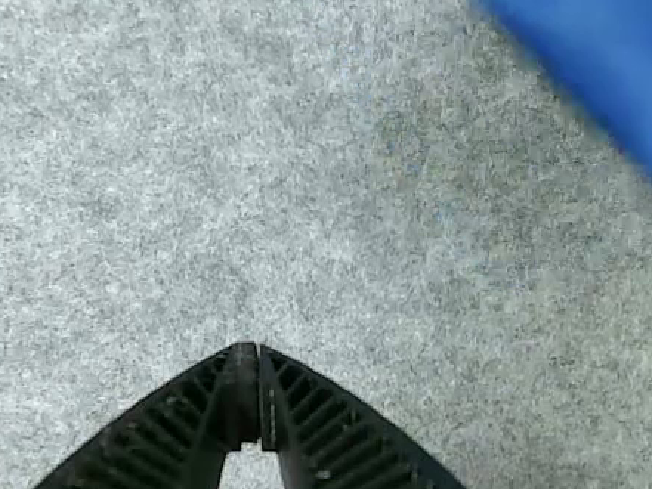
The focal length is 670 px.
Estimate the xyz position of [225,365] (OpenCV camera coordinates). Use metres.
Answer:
(-0.019, 0.023, 0.125)

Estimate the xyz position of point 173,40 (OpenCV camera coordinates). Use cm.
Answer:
(-4.9, -6.6, 21.6)

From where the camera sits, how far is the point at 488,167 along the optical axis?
0.220m

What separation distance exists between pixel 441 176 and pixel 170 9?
0.336 feet

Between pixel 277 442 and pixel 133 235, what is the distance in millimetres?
121

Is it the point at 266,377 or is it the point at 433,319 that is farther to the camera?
the point at 433,319

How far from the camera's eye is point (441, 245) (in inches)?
8.64

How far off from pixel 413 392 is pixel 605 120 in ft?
0.345

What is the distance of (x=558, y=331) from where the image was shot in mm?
221

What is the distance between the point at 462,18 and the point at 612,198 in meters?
0.075

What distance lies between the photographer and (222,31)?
0.709 ft

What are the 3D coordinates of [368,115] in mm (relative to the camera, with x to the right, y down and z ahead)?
(14, -41, 218)

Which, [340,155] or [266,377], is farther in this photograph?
[340,155]

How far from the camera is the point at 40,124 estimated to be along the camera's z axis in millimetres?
215

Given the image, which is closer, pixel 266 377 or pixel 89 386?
pixel 266 377

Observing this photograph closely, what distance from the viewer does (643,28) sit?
0.705ft

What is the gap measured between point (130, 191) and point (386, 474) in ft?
0.493

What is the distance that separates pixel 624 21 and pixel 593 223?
62mm

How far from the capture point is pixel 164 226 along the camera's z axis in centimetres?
21.7

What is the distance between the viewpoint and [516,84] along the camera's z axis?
21.9 cm

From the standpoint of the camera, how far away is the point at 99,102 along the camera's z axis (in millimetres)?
215
